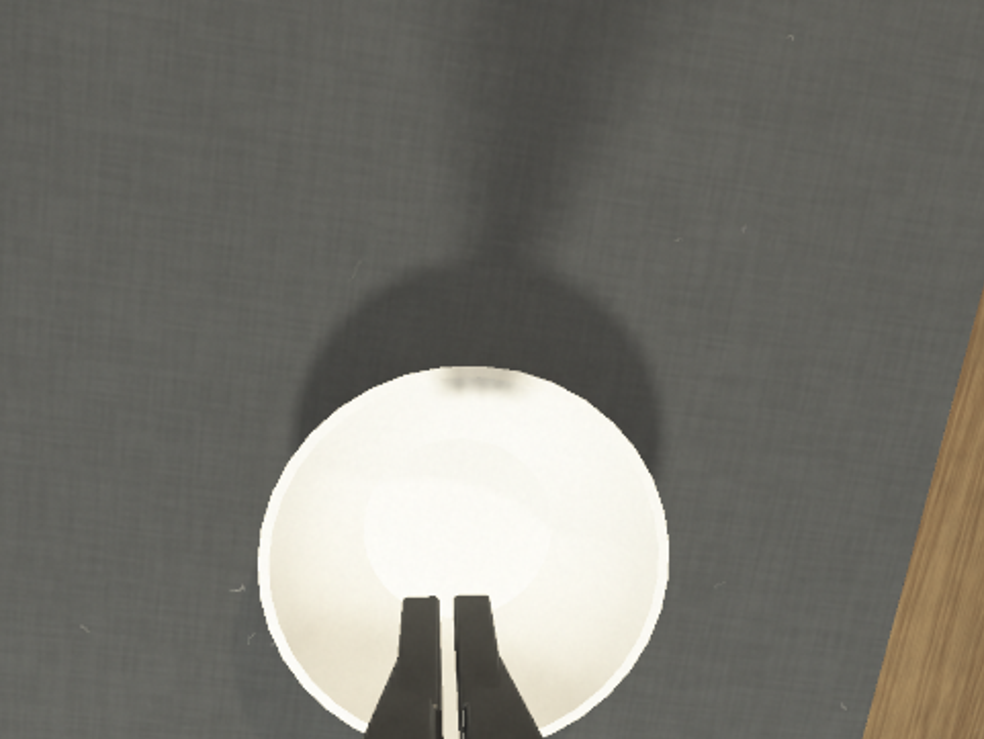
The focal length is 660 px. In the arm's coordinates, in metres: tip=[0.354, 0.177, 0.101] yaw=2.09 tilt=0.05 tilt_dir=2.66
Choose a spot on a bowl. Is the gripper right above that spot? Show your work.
Bowl: at (465, 525)
Spot straight below the gripper: (433, 508)
Offset right in the picture ≈ 0.010 m
Offset up in the picture ≈ -0.006 m
Picture right, in the arm's axes = (cos(yaw), sin(yaw)) = (cos(2.09), sin(2.09)) = (-0.496, 0.868)
Picture up, in the arm's axes = (-sin(yaw), cos(yaw)) = (-0.868, -0.496)
Move = offset right × picture right + offset up × picture up = 0.010 × (-0.496, 0.868) + (-0.006) × (-0.868, -0.496) = (0.000, 0.012) m
Target = tip + move = (0.354, 0.177) + (0.000, 0.012) = (0.354, 0.189) m
Distance to move = √(0.000² + 0.012²) = 0.012 m
Lined up (within 0.02 m)? 0.012 < 0.02, so yes
